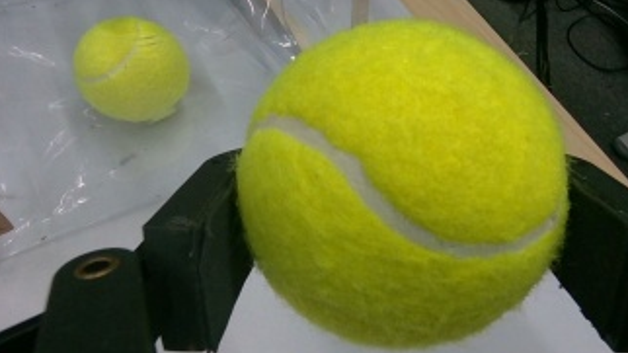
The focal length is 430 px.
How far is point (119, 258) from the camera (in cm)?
6.6
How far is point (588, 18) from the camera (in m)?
1.572
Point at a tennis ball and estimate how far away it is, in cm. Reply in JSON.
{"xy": [129, 57], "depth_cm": 24.5}
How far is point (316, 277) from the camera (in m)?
0.067
